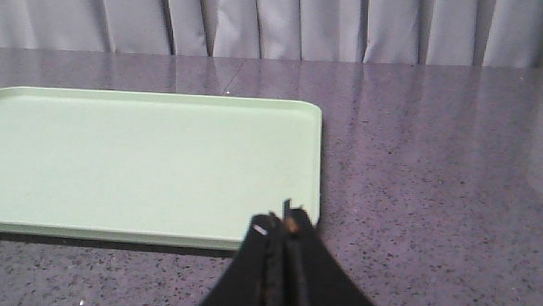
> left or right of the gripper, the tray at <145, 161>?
Left for the tray at <145, 161>.
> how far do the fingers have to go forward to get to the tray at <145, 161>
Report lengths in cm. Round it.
25 cm.
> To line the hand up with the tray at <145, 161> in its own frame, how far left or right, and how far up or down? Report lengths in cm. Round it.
You'd move 11 cm to the left and 10 cm down.
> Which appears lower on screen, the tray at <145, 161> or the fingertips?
In the photo, the fingertips appear lower than the tray at <145, 161>.
